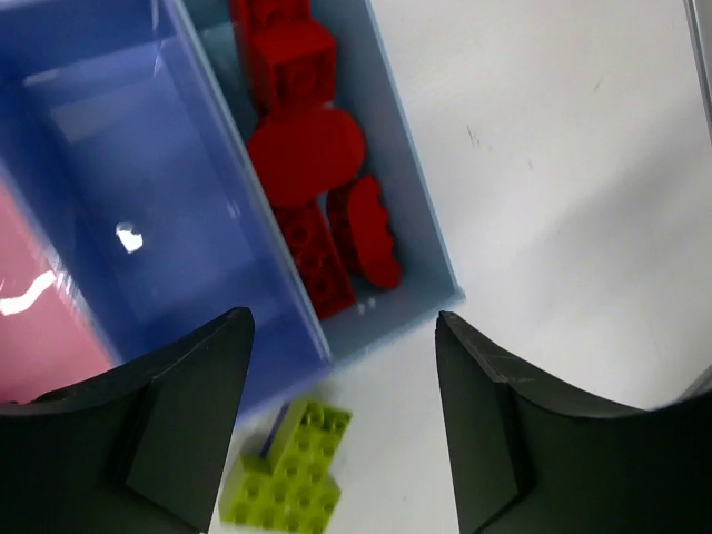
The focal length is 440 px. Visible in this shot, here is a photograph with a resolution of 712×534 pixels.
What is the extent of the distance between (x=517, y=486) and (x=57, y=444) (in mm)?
66

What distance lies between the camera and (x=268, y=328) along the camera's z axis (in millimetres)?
248

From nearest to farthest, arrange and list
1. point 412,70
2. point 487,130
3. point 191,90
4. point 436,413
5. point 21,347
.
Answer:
point 191,90
point 21,347
point 412,70
point 487,130
point 436,413

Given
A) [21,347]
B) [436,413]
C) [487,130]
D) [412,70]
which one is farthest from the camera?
[436,413]

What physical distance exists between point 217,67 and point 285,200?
3.10 inches

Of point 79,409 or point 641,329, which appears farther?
point 641,329

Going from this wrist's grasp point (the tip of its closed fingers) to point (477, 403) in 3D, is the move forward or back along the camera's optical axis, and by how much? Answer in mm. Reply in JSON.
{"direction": "back", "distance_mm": 57}

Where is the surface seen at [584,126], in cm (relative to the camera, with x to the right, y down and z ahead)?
(17.2, -10.9, 32.5)

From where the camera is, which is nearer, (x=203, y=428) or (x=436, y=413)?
(x=203, y=428)

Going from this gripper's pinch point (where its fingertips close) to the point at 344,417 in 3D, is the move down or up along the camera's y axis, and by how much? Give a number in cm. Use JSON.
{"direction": "down", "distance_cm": 6.8}

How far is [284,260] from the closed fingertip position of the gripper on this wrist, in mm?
44

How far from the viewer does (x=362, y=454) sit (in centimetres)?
29.4

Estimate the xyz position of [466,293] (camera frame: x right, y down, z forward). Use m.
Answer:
(0.078, 0.015, 0.307)

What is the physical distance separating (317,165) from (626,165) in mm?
276

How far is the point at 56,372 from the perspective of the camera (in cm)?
21.3

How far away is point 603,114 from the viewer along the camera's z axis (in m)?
0.331

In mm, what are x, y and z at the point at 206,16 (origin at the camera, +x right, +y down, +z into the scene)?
(-68, -116, 197)

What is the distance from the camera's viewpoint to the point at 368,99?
0.208 meters

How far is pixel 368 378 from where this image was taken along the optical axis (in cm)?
28.7

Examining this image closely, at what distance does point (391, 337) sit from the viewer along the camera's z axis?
0.202 metres

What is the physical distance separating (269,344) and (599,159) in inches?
11.24

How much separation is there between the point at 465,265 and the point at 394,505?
7.07 inches

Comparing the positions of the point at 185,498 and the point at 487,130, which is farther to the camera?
the point at 487,130

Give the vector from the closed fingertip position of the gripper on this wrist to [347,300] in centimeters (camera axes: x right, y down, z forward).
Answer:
(0.1, 0.0, 9.6)

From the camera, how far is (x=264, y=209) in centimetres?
17.3

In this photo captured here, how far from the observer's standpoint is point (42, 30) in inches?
6.14
